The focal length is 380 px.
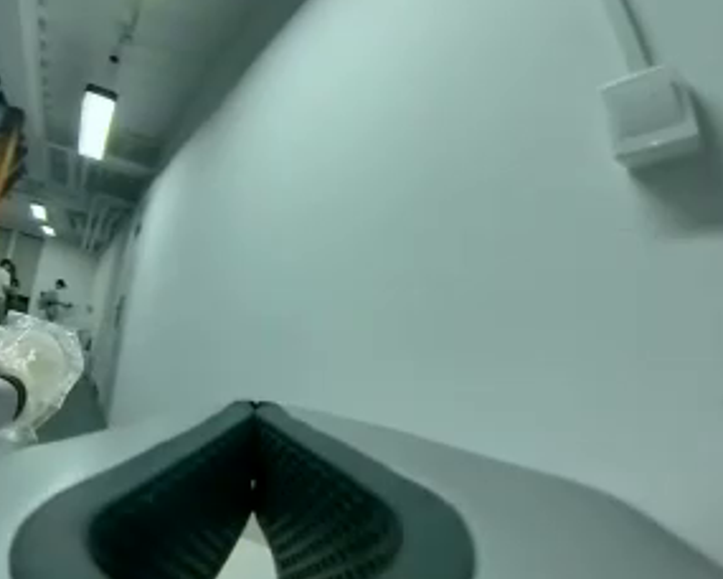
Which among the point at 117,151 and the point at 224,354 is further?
the point at 117,151

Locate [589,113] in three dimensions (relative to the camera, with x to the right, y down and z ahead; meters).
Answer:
(0.270, -0.186, 0.399)

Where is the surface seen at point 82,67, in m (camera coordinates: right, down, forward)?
(-1.783, -1.449, 1.785)

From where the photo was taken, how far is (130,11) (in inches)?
55.20

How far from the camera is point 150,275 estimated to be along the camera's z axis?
2138 mm

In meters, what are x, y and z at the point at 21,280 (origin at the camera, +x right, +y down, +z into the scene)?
(-3.486, 0.040, 2.989)

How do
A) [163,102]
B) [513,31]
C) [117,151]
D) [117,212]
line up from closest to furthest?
1. [513,31]
2. [163,102]
3. [117,151]
4. [117,212]

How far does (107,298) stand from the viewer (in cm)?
333.3

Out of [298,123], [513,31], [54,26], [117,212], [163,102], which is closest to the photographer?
[513,31]

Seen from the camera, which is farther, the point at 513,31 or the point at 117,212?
the point at 117,212

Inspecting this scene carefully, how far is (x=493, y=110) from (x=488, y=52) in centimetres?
10.1

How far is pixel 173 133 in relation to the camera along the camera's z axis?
2.494 meters

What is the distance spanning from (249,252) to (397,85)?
2.018 feet

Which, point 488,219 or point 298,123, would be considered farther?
point 298,123

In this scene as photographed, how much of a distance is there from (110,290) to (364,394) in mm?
3701

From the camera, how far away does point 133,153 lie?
113.13 inches

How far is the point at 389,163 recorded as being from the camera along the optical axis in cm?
65.6

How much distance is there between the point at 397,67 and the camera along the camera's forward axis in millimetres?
668

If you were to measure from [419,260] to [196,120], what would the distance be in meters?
1.987

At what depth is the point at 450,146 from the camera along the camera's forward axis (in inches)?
21.83

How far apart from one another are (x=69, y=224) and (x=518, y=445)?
168.18 inches

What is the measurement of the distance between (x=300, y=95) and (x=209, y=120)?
1037 mm

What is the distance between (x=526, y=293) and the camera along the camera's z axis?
44.7 centimetres
